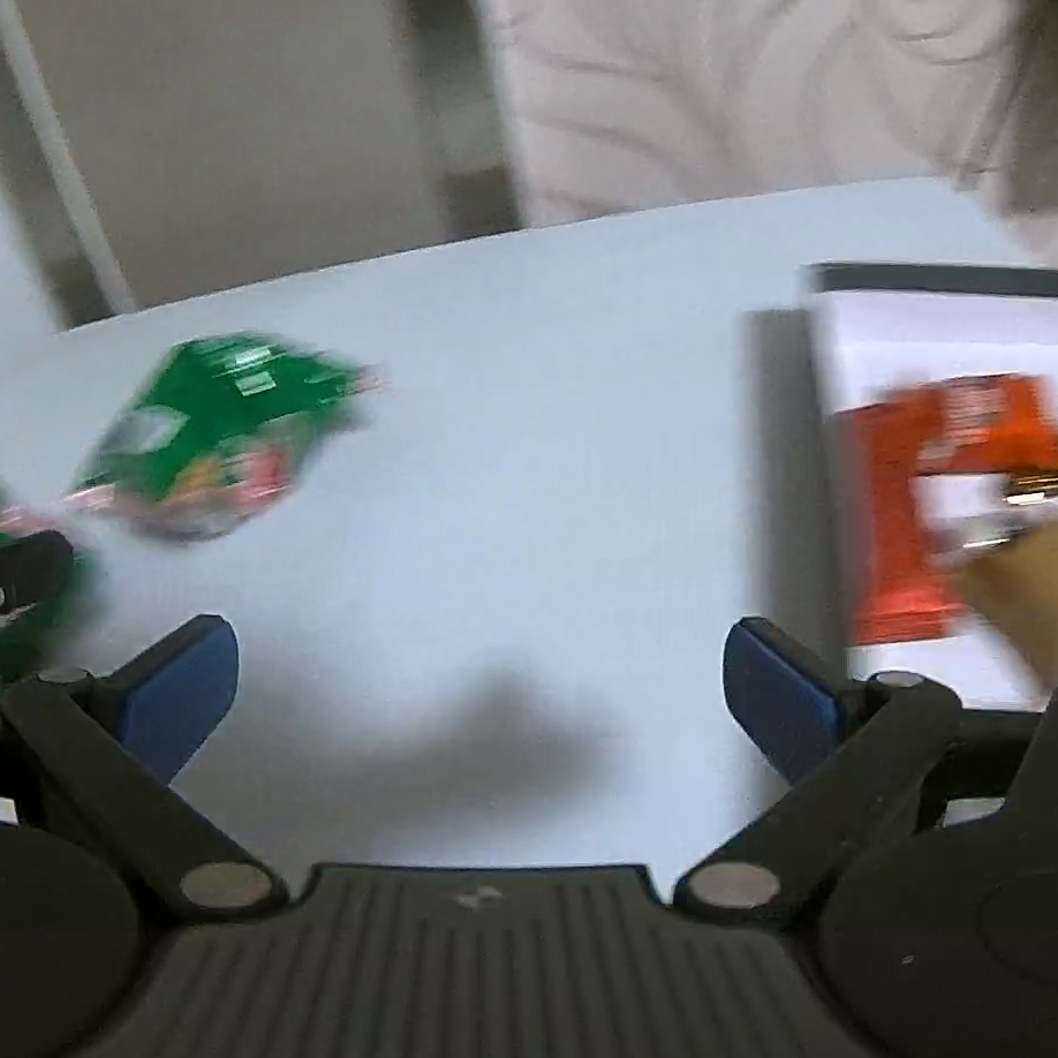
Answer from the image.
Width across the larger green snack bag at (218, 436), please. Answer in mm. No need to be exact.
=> 91 millimeters
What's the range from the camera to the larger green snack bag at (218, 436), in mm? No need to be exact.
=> 331 millimeters
